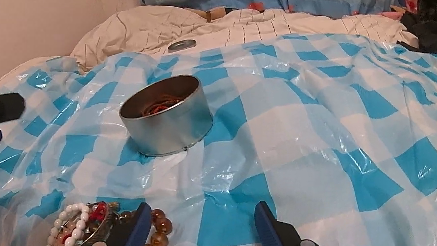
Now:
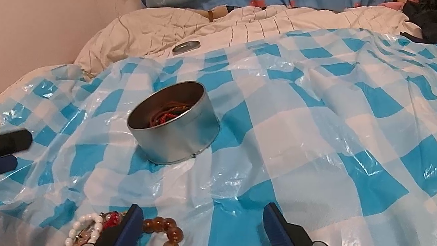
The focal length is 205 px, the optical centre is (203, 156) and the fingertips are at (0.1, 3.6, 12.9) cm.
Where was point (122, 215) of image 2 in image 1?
[111, 206]
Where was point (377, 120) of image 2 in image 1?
[372, 120]
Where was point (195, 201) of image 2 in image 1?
[185, 193]
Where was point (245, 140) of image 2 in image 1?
[239, 134]
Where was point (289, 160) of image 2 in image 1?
[283, 154]
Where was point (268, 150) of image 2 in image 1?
[262, 143]
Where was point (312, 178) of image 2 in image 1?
[306, 173]
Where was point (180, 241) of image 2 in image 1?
[169, 233]
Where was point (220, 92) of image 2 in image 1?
[215, 88]
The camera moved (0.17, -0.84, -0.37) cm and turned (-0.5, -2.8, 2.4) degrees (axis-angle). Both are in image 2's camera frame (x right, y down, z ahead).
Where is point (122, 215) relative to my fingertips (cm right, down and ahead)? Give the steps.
In image 1: (111, 206)
Lens distortion: too large to triangulate
Estimated depth ≈ 16.7 cm
Right of the camera ≈ -7.2 cm
Down from the camera ≈ 5.3 cm
Offset = (right, down, depth) − fingertips = (-7.2, 5.3, 16.7) − (0.1, 3.6, 12.9) = (-7.3, 1.7, 3.8) cm
Between the fingers? no
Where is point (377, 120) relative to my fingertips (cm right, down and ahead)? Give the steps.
In image 1: (372, 120)
Lens distortion: too large to triangulate
Estimated depth ≈ 15.4 cm
Right of the camera ≈ 18.3 cm
Down from the camera ≈ -3.8 cm
Offset = (right, down, depth) − fingertips = (18.3, -3.8, 15.4) − (0.1, 3.6, 12.9) = (18.2, -7.4, 2.5) cm
Between the fingers? no
